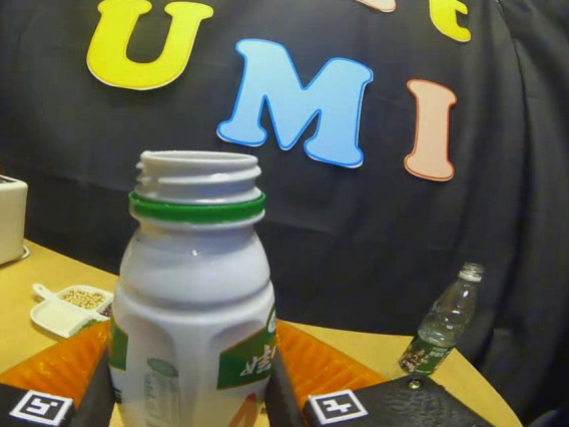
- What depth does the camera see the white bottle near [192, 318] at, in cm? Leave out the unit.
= 8.3
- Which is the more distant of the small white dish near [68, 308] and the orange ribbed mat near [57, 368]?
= small white dish
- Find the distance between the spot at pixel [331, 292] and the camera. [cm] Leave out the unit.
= 77.0
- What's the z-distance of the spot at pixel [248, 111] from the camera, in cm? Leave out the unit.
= 70.8
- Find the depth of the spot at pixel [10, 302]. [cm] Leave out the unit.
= 32.8
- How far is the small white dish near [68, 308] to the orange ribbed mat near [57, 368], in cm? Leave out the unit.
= 36.5
